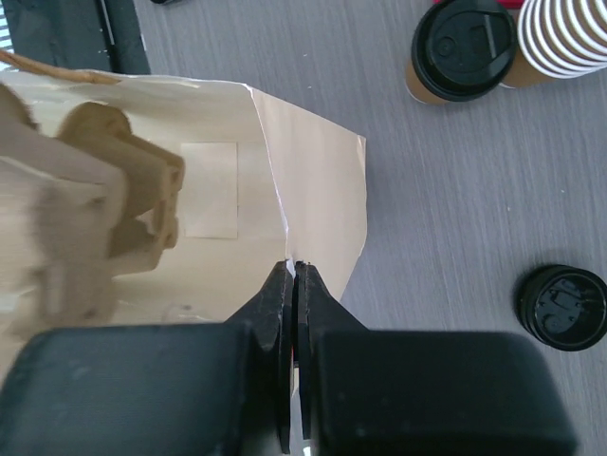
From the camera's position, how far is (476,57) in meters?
0.310

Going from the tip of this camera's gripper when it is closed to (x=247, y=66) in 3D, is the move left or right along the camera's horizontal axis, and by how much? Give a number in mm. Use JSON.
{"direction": "left", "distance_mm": 62}

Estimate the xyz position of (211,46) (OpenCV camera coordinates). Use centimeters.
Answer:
(-10.4, -20.2, 41.1)

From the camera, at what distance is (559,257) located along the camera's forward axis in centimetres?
43.2

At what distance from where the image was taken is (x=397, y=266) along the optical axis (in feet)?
1.432

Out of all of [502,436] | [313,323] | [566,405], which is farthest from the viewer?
[566,405]

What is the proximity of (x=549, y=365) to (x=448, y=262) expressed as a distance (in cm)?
18.2

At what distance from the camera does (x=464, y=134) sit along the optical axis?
1.370 ft

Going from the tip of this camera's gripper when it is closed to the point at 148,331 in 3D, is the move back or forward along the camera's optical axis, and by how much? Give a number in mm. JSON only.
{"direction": "back", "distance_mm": 114}

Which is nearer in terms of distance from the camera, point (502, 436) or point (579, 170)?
point (502, 436)

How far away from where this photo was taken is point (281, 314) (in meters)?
0.090

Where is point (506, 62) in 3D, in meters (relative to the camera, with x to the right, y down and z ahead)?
(0.169, -0.138, 0.308)

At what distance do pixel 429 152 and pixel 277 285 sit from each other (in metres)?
0.357

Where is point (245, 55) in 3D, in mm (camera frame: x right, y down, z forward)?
(-67, -191, 412)

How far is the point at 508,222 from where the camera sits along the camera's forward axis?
428 millimetres

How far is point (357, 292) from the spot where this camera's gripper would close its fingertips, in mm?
304

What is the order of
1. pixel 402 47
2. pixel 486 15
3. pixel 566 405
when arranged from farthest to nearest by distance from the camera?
pixel 566 405 → pixel 402 47 → pixel 486 15

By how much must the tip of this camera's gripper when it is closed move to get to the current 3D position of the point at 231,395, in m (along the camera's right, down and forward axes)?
(-0.004, -0.002, -0.115)

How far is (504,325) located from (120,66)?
1.782 ft

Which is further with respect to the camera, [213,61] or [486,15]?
[213,61]

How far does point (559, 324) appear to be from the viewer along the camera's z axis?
1.335 feet

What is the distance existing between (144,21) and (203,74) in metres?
0.086

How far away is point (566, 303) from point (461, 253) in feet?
0.403

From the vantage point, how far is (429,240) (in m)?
0.432

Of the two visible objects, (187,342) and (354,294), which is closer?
(187,342)

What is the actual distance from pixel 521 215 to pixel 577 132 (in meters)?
0.110

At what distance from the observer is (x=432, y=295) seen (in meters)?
0.440
